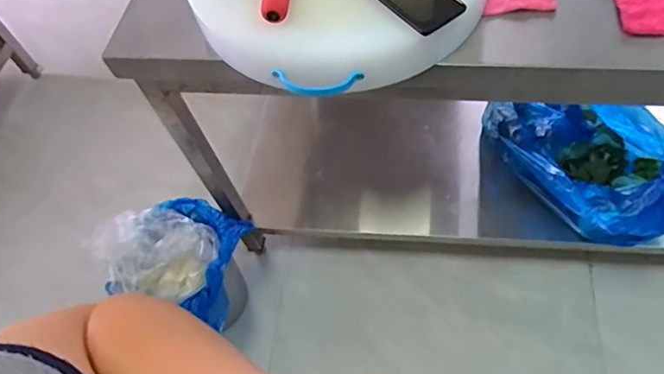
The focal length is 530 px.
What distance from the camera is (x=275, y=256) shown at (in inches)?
57.57

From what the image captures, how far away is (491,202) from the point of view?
1.351m

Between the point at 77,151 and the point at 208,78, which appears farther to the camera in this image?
the point at 77,151

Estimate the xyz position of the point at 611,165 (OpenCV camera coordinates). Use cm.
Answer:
(67.3, -5.2, 121.0)

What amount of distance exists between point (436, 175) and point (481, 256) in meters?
0.242

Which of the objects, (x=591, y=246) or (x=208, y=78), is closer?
(x=208, y=78)

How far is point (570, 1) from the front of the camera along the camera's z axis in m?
0.753

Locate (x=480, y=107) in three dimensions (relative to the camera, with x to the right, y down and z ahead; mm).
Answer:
(385, -206, 1324)

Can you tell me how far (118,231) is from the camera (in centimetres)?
120.4

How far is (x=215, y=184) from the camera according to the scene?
1195 mm

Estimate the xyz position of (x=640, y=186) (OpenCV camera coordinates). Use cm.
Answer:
(66.0, -0.2, 107.3)

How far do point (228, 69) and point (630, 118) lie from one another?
35.02 inches

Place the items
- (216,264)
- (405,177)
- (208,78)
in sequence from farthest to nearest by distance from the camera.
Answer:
(405,177) → (216,264) → (208,78)

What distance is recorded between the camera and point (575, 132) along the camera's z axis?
1.201 meters

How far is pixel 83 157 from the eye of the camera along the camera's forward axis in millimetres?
1767

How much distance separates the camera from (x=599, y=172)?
3.926 ft

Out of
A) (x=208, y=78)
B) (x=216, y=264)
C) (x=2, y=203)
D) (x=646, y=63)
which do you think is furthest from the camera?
(x=2, y=203)

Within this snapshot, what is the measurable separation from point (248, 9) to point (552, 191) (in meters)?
0.727

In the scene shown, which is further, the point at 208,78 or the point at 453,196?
the point at 453,196

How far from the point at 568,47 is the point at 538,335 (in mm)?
841

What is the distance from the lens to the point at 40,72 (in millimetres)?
2013

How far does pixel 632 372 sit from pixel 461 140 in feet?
2.267

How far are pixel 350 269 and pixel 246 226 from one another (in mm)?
298
